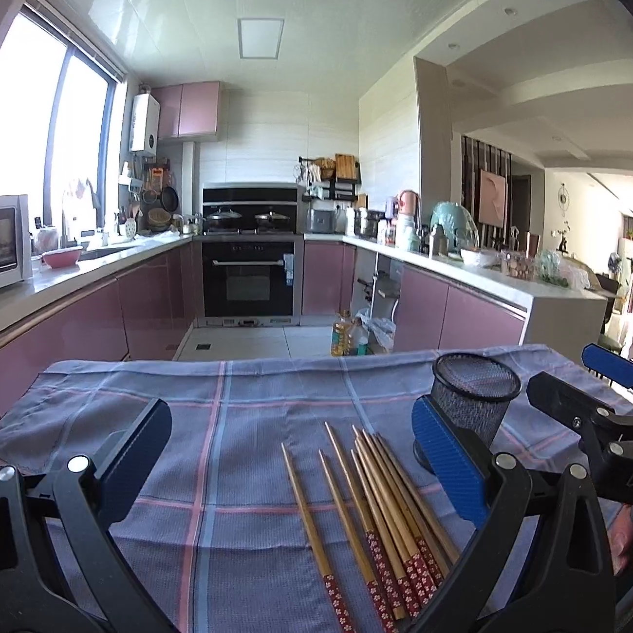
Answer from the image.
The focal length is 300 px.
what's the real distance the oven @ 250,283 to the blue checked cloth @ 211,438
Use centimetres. They're about 219.5 cm apart.
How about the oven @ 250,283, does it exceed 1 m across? no
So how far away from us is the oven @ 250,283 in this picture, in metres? It's 2.415 m away.
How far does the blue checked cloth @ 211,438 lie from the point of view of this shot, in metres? 0.267 m from the camera.
